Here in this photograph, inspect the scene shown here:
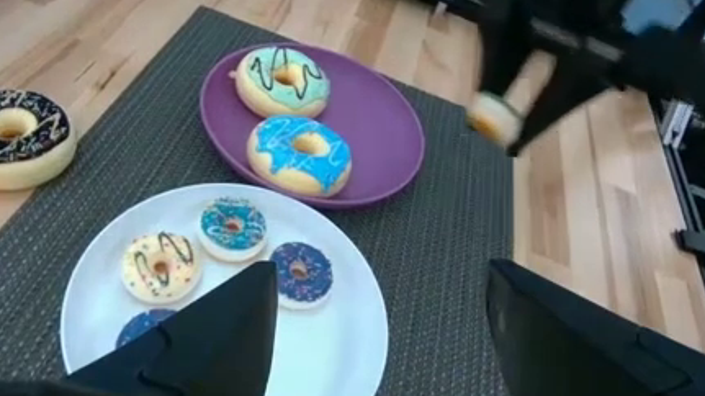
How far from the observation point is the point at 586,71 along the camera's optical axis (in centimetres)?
31.2

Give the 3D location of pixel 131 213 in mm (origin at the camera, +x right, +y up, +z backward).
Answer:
(-146, -10, -344)

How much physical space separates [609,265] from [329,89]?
30.1 centimetres

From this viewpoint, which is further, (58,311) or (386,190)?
(386,190)

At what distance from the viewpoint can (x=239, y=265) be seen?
1.190ft

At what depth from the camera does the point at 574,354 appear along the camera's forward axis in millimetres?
73

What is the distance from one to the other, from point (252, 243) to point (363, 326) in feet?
0.308

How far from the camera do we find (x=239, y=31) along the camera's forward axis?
0.546 meters

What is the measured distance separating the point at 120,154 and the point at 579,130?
0.498 m

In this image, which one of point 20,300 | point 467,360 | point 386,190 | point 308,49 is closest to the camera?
point 20,300

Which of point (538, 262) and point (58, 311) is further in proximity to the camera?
point (538, 262)

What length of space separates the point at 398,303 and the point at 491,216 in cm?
14.2

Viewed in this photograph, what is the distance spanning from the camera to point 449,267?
428mm

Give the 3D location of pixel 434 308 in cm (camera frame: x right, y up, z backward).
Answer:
(6.1, -8.2, -39.8)

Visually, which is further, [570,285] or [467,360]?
[570,285]

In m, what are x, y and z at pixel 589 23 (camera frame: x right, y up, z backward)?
(0.138, 0.102, -0.311)

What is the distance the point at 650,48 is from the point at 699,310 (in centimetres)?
31.3

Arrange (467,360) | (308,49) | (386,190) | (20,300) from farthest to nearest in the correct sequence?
(308,49) → (386,190) → (467,360) → (20,300)

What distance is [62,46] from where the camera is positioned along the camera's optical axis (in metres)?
0.454

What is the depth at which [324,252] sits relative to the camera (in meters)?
0.381

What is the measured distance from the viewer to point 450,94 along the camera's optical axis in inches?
23.23

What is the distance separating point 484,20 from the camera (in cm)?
34.8

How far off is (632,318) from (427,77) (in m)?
0.316
